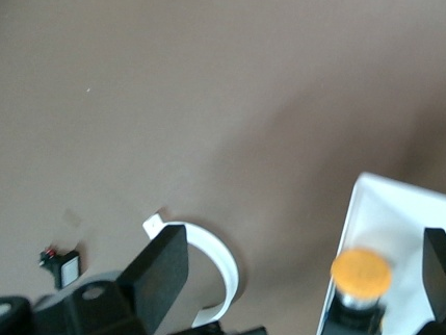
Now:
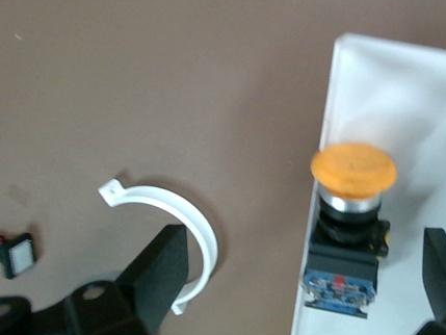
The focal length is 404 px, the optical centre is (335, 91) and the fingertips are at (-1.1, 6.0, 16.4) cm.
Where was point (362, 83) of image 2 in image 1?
[373, 210]
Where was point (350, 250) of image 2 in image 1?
[354, 330]
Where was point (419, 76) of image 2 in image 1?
[415, 217]
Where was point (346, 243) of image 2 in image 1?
[351, 326]
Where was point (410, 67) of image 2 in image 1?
[409, 210]
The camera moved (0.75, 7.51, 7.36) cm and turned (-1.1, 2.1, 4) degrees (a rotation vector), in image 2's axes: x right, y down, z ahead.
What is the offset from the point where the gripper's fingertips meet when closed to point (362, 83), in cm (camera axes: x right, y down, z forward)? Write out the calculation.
In image 1: (373, 210)
Lens distortion: small
Without the rotation = (373, 210) rotated by (1.1, -2.1, -4) degrees = (366, 199)
Shift in y = 199 − 83 = 116 px
Pixels from centre = 199 − 91 = 108 px
Depth = (focal length × move down − pixels from centre × move ahead) ÷ shift = (404 × 7.51 − 108 × 7.36) ÷ 116 = (3034.04 − 794.88) ÷ 116 = 2239.16 ÷ 116 = 19.3 cm
Right of the camera = (x − centre x) × depth ÷ focal length = (362 − 335) × 19.3 ÷ 404 = 1.3 cm
Down from the camera = (y − centre y) × depth ÷ focal length = (83 − 91) × 19.3 ÷ 404 = -0.4 cm
From the fingertips = (right, down, depth) − fingertips = (1.3, -0.4, 19.3) − (-1.1, 6.0, 16.4) = (2.4, -6.4, 2.9) cm
Between the fingers? no
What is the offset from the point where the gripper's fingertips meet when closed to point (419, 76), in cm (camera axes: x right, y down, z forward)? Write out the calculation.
In image 1: (415, 217)
Lens distortion: small
Without the rotation = (415, 217) rotated by (1.1, -2.1, -4) degrees = (408, 202)
Shift in y = 202 − 76 = 126 px
Pixels from centre = 202 − 91 = 111 px
Depth = (focal length × move down − pixels from centre × move ahead) ÷ shift = (404 × 7.51 − 111 × 7.36) ÷ 126 = (3034.04 − 816.96) ÷ 126 = 2217.08 ÷ 126 = 17.6 cm
Right of the camera = (x − centre x) × depth ÷ focal length = (419 − 335) × 17.6 ÷ 404 = 3.7 cm
Down from the camera = (y − centre y) × depth ÷ focal length = (76 − 91) × 17.6 ÷ 404 = -0.7 cm
From the fingertips = (right, down, depth) − fingertips = (3.7, -0.7, 17.6) − (-1.1, 6.0, 16.4) = (4.8, -6.7, 1.2) cm
Between the fingers? no
